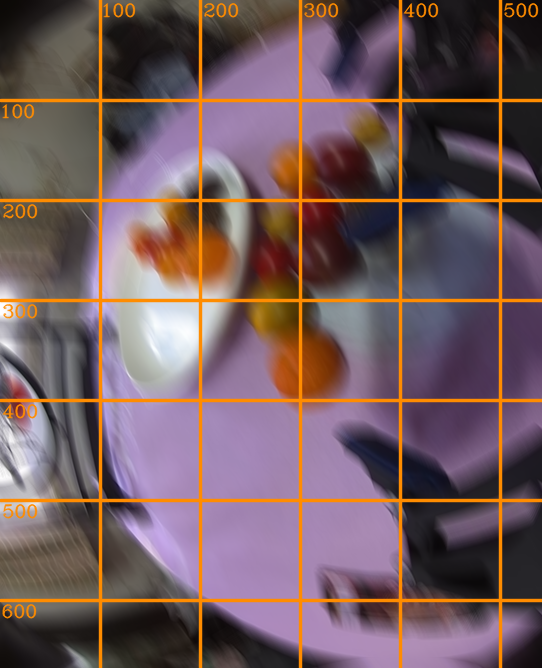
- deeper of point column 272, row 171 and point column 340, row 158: point column 272, row 171
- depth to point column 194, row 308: 23 cm
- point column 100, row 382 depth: 41 cm
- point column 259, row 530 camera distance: 19 cm
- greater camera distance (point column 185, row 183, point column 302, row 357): point column 185, row 183
